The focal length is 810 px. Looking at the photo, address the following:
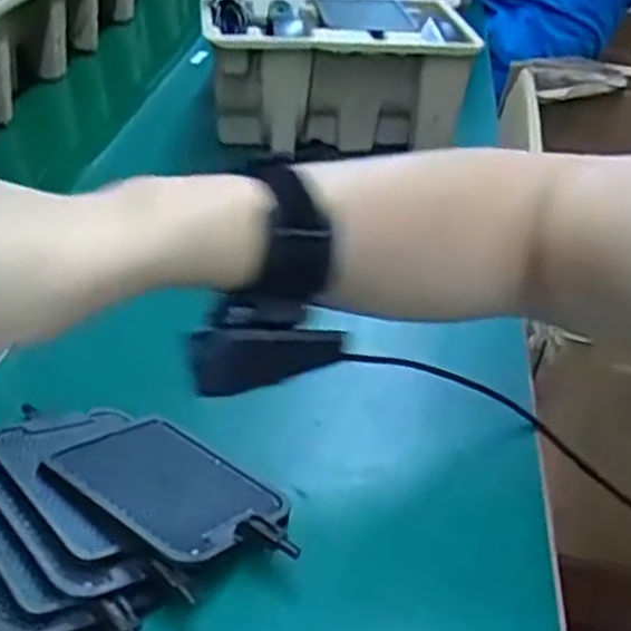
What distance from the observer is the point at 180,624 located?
340mm

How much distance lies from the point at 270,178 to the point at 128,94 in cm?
77.5

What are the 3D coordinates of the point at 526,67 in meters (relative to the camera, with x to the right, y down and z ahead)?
(0.210, -0.247, 0.805)

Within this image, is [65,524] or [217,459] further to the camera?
[217,459]

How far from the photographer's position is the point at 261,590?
1.163ft

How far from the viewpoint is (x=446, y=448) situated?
0.441 m

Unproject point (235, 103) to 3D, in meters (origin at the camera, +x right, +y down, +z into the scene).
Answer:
(-0.067, -0.178, 0.683)

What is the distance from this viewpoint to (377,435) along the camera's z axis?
43.2 centimetres

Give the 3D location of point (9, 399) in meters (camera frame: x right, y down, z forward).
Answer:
(-0.162, 0.045, 0.430)

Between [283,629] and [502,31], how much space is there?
1.082 metres

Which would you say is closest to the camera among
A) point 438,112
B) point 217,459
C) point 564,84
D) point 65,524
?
point 65,524

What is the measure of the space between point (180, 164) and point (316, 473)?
0.395 meters

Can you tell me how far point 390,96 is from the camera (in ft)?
2.260

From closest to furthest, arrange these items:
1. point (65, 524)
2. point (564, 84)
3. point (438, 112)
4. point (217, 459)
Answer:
point (65, 524)
point (217, 459)
point (438, 112)
point (564, 84)

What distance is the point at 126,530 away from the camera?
13.53 inches

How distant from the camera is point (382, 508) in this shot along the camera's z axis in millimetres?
413

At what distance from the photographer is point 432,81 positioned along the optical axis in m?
0.676

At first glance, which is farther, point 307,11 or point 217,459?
point 307,11

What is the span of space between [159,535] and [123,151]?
48.9 centimetres

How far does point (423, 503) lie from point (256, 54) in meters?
0.392

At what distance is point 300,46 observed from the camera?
0.641m

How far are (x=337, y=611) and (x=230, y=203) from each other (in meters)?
0.186

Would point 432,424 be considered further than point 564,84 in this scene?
No
